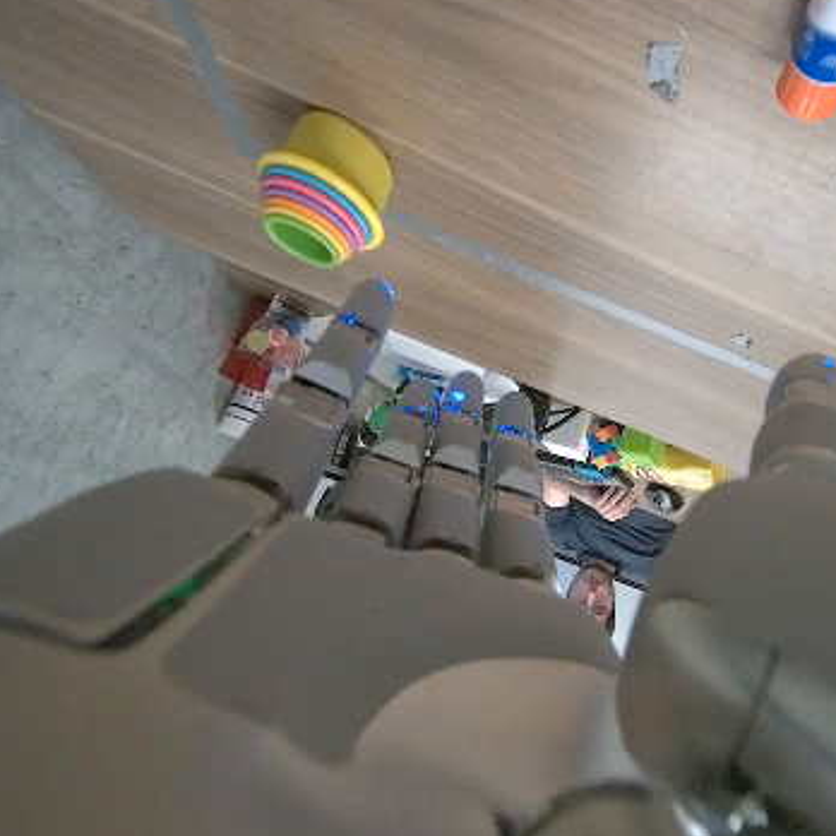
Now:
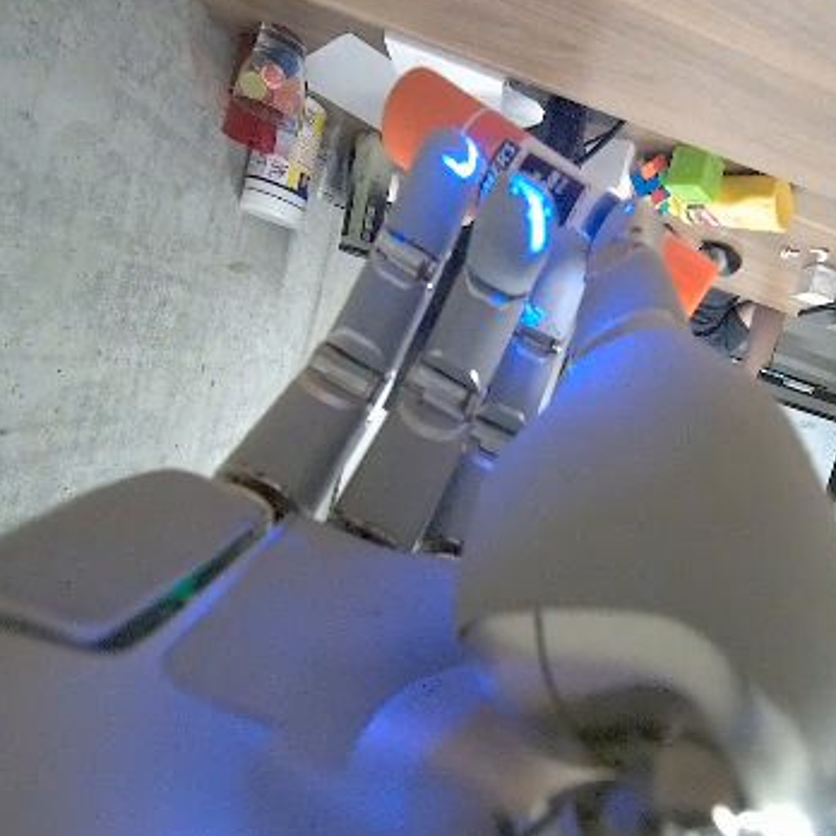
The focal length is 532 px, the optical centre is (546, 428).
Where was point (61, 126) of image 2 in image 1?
[74, 378]
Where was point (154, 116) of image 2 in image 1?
[160, 362]
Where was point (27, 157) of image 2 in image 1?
[33, 407]
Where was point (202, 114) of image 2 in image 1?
[203, 356]
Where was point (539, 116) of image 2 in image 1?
[512, 388]
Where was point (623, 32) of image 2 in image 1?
[589, 364]
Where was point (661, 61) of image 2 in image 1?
[619, 383]
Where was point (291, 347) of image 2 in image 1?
hidden
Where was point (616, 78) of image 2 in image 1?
[581, 386]
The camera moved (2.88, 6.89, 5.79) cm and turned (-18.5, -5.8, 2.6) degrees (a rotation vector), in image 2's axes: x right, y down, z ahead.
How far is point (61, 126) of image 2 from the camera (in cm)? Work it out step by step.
In image 1: (74, 378)
Lens distortion: small, but non-square pixels can throw off triangulation
Depth by eye: about 59.2 cm
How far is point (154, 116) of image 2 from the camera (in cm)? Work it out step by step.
In image 1: (160, 362)
Lens distortion: small, but non-square pixels can throw off triangulation
Depth by eye: about 72.4 cm
